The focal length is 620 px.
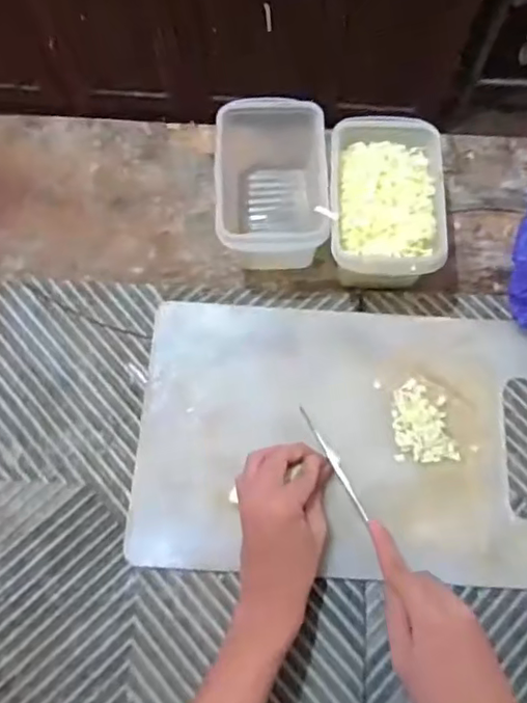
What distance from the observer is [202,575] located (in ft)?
1.86

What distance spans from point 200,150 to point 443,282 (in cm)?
30.6

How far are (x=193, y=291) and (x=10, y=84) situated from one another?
1.20 m

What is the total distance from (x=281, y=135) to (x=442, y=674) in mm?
527

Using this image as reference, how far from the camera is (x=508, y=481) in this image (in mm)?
580

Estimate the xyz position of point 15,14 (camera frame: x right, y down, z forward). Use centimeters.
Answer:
(-55.7, -75.8, 138.7)

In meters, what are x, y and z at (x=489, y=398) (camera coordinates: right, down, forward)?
(0.221, 0.045, 0.598)

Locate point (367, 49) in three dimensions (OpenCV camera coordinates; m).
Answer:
(0.226, -0.655, 1.303)

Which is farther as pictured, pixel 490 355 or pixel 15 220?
pixel 15 220

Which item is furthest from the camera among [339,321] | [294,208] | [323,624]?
[294,208]

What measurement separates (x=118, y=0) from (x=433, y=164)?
1100mm

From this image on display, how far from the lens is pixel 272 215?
681mm

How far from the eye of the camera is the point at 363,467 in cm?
58.1

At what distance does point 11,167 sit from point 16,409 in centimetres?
28.4

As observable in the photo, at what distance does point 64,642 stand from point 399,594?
29.2cm

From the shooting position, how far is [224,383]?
0.61 meters

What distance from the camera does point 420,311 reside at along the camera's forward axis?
63.2 cm

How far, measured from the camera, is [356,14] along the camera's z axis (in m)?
1.24

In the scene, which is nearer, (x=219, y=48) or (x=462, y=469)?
(x=462, y=469)

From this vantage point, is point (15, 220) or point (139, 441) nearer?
point (139, 441)

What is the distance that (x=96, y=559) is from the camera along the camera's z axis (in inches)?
22.53

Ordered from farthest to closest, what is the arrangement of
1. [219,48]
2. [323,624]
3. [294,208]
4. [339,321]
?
[219,48]
[294,208]
[339,321]
[323,624]

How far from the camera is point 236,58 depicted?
1421 millimetres
